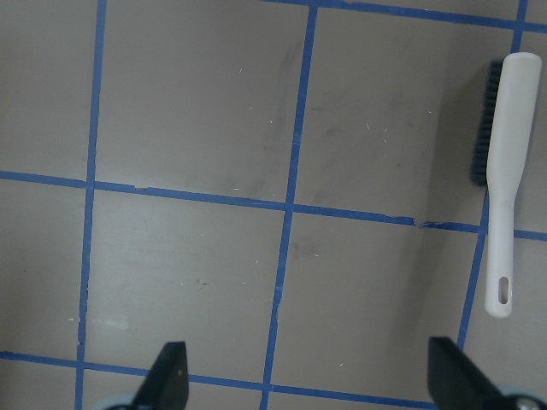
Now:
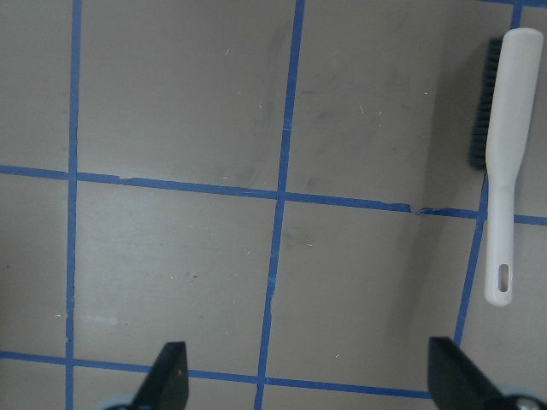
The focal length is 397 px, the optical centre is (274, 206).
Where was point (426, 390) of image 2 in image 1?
[427, 397]
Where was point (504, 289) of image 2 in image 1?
[504, 302]
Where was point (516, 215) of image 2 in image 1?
[516, 230]
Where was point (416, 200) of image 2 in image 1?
[419, 214]
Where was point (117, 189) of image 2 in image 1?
[132, 198]
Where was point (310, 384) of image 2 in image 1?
[314, 392]
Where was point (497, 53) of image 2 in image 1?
[497, 75]
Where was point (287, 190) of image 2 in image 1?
[295, 202]
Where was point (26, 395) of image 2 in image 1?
[36, 397]
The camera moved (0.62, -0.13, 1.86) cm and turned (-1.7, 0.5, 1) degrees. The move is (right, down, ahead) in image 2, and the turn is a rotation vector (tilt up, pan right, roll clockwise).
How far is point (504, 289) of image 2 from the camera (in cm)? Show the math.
Same point in image 1: (504, 302)
Lens distortion: small
Corrected for the turn = (504, 302) rotated by (1.7, -0.5, -1) degrees = (499, 285)
Shift in x = 499 - 504 = -5 px, too small to triangulate
Depth by eye ≈ 39.0 cm
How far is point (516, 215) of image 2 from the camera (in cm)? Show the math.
Same point in image 1: (516, 230)
Lens distortion: small
Corrected for the turn = (516, 230) rotated by (1.7, -0.5, -1) degrees = (511, 214)
Shift in x = 511 - 516 = -5 px, too small to triangulate
Depth by eye ≈ 46.6 cm
